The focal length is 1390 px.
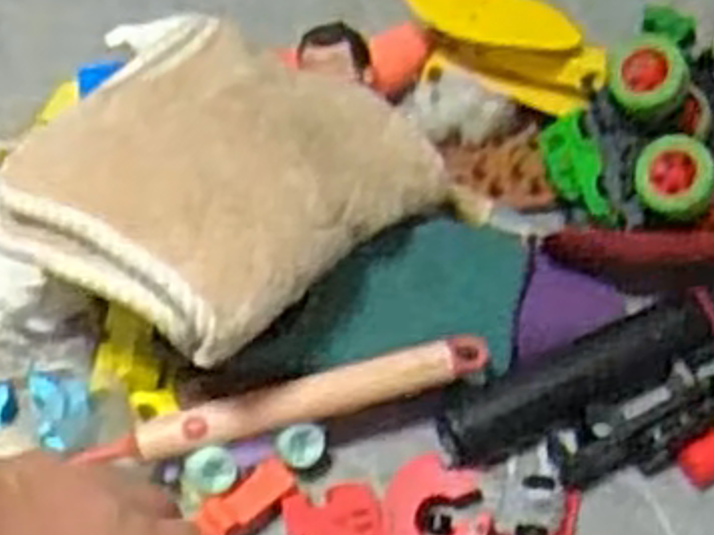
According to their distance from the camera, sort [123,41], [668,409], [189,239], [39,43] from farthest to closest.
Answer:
[39,43]
[123,41]
[668,409]
[189,239]

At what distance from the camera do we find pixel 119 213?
554 millimetres

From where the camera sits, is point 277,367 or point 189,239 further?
point 277,367

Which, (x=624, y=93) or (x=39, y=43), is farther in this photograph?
(x=39, y=43)

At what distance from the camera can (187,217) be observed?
1.805ft

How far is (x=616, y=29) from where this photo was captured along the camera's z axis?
0.751 m

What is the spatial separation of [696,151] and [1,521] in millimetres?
330

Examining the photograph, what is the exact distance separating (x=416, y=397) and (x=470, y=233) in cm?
7.9

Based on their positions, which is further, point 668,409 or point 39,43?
point 39,43

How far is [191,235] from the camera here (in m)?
0.545

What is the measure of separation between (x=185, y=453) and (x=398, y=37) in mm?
249

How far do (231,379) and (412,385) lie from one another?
7.8 cm

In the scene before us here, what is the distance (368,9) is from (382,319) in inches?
8.99

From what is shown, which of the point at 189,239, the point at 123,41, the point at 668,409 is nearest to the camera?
the point at 189,239

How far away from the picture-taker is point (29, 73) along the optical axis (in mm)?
750

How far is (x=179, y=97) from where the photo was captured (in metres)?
0.607

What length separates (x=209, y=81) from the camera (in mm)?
617

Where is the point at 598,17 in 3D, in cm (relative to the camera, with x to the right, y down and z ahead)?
(13.1, -13.6, 75.4)

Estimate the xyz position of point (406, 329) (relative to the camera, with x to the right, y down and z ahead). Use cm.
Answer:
(2.2, 2.7, 61.4)

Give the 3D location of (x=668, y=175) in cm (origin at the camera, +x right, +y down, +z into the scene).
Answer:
(13.5, -4.0, 59.7)

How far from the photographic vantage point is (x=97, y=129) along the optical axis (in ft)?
1.939

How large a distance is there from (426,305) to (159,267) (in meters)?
0.135

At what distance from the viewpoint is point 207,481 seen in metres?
0.591
